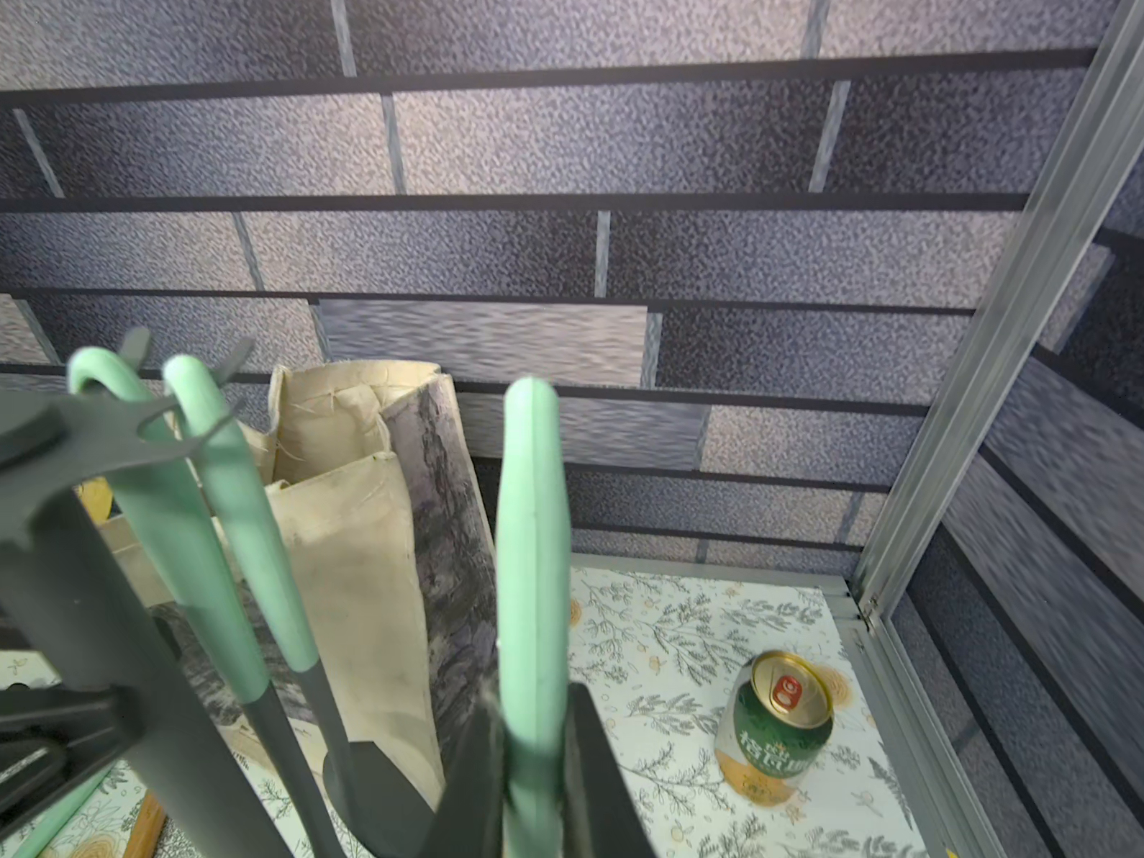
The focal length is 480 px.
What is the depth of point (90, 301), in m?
0.545
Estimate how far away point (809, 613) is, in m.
0.532
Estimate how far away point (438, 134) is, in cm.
41.9
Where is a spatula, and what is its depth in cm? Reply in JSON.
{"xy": [532, 553], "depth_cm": 7.6}
